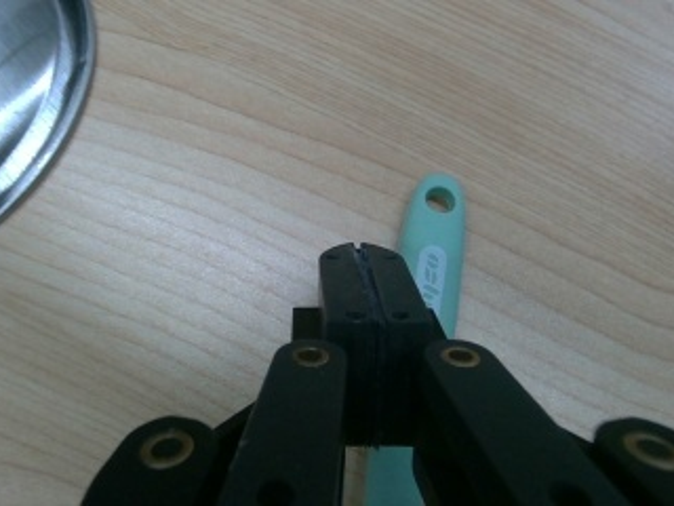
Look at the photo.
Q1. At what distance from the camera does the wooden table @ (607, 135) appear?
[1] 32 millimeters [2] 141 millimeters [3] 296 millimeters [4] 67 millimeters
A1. 2

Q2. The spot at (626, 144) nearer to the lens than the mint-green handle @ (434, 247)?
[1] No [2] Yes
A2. 1

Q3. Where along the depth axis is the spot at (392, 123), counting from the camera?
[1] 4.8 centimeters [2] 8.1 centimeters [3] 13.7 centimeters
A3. 3

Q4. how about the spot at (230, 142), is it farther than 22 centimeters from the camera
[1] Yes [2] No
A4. 2

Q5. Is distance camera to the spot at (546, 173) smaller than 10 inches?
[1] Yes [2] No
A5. 1

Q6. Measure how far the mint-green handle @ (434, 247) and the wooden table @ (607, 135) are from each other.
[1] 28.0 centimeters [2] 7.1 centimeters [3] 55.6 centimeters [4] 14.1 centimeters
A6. 2

